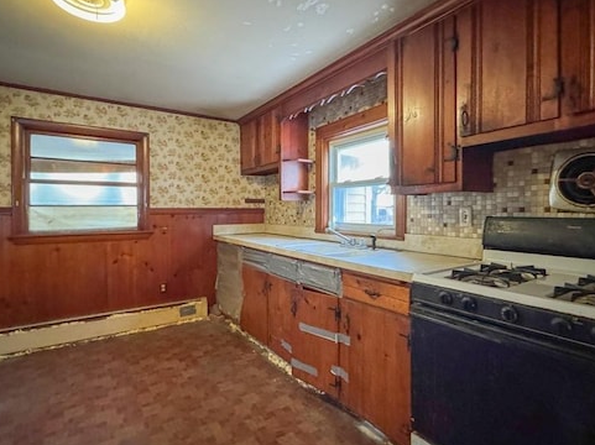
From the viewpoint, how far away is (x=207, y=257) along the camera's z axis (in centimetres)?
384

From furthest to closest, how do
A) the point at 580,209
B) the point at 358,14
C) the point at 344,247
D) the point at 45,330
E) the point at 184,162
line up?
the point at 184,162 → the point at 45,330 → the point at 344,247 → the point at 358,14 → the point at 580,209

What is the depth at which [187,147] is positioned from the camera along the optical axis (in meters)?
3.71

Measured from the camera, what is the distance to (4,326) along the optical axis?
2.93 meters

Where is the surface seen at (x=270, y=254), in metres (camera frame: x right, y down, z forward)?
(-0.21, 0.25, 2.65)

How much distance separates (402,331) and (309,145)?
2.11 metres

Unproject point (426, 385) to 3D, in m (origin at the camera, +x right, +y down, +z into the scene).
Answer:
(0.55, 0.69, 1.43)

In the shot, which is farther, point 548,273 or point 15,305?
point 15,305

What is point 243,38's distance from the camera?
6.95 ft

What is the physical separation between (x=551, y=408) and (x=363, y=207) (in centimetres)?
191

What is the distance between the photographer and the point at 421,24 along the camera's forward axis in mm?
1775

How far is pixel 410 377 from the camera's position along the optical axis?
5.09ft

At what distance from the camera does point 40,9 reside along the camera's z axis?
180cm

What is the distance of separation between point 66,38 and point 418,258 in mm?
2588

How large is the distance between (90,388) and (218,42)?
247 centimetres

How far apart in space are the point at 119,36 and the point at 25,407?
2373 mm

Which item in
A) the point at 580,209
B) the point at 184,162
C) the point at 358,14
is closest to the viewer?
the point at 580,209

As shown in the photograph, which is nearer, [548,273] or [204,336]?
[548,273]

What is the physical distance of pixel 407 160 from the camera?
1.88 meters

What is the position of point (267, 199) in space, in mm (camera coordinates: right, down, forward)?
(-354, -285, 4103)

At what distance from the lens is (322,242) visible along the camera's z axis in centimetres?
291

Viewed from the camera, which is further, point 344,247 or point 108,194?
point 108,194

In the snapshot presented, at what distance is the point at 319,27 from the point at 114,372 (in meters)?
2.78
